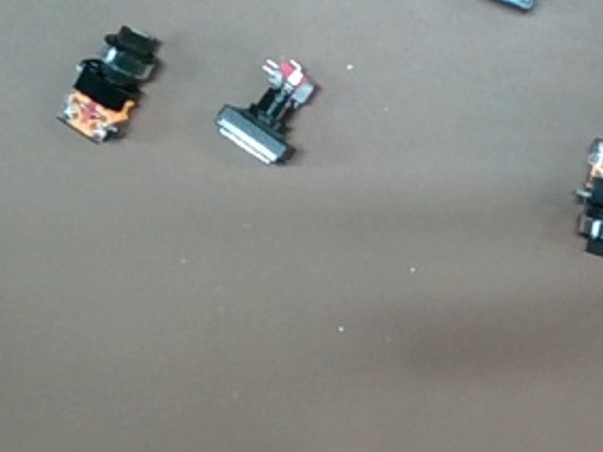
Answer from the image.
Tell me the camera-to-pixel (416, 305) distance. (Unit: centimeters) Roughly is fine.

Roughly 58 cm.

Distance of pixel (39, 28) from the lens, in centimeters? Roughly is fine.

Roughly 61 cm.

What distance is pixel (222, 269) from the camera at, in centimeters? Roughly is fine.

Roughly 61 cm.

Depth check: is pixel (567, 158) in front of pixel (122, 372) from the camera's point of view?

Yes.

